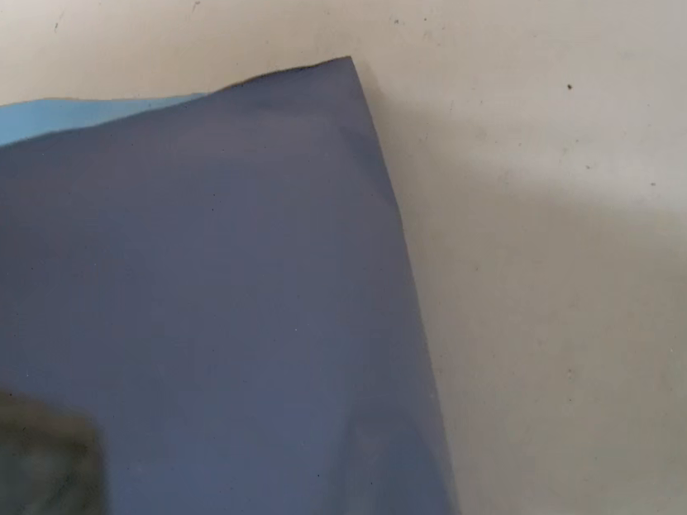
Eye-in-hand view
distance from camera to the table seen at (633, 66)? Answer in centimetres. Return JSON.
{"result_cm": 18.6}
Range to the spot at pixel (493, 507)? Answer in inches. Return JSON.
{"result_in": 6.9}
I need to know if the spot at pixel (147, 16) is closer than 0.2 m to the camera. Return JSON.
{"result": false}
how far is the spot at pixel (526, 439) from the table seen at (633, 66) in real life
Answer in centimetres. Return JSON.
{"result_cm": 11.8}
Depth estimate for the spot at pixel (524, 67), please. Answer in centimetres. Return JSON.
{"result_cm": 20.4}
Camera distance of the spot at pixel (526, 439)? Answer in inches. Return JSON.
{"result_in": 6.9}
